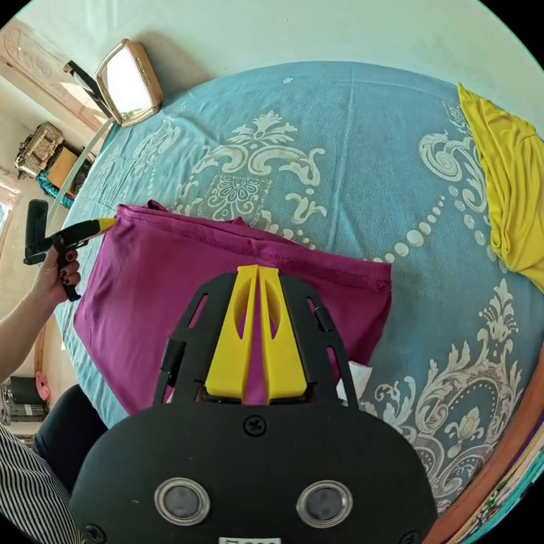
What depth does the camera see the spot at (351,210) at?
0.212 metres
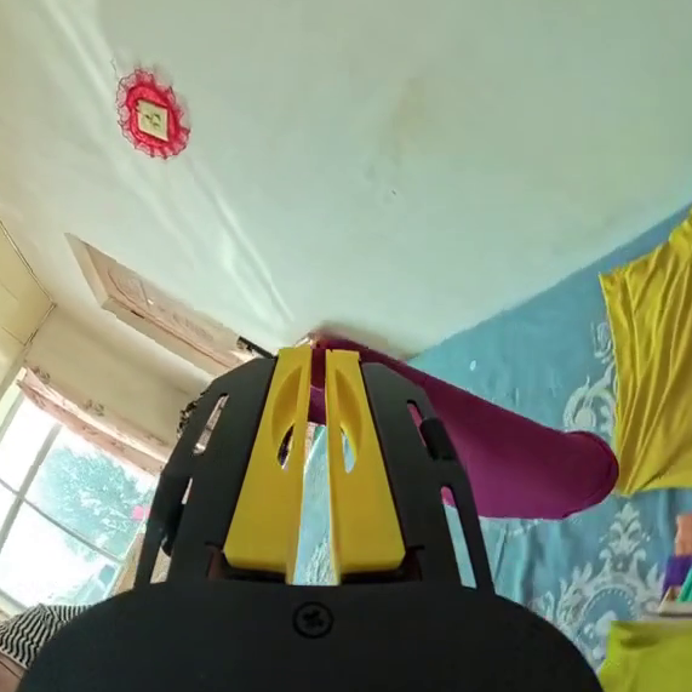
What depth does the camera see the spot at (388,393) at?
0.097 metres
